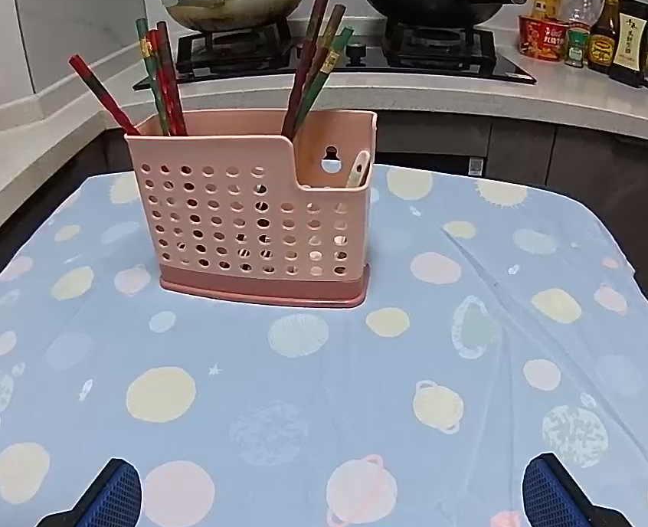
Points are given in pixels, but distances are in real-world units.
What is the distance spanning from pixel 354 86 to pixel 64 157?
0.466 metres

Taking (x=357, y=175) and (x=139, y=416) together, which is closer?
(x=139, y=416)

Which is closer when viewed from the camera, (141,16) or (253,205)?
(253,205)

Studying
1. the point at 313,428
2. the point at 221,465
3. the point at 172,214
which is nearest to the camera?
the point at 221,465

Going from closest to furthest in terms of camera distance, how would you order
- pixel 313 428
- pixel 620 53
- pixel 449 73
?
pixel 313 428
pixel 449 73
pixel 620 53

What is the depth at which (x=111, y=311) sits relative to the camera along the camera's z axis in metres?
0.385

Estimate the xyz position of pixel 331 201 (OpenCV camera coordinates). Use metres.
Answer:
(0.005, -0.044, 0.331)

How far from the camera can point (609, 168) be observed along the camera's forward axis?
75.8cm

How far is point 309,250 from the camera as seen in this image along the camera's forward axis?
359mm

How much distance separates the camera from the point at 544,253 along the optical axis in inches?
17.43

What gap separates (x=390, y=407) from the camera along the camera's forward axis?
0.979ft

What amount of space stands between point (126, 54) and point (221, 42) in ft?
0.992

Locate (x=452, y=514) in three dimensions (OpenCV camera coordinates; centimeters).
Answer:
(7.3, 13.9, 23.3)

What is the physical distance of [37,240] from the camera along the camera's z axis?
503mm

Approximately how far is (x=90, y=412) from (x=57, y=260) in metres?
0.228

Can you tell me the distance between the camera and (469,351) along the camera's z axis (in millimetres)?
337

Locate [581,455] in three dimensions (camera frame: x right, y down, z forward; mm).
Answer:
(168, 119, 256)

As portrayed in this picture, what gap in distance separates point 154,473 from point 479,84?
0.753 meters

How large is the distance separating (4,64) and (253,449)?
0.862 metres

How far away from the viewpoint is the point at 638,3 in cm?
79.3

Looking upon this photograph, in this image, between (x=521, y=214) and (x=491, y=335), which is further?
(x=521, y=214)

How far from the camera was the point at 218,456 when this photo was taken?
0.888 feet

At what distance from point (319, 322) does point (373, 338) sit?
45mm
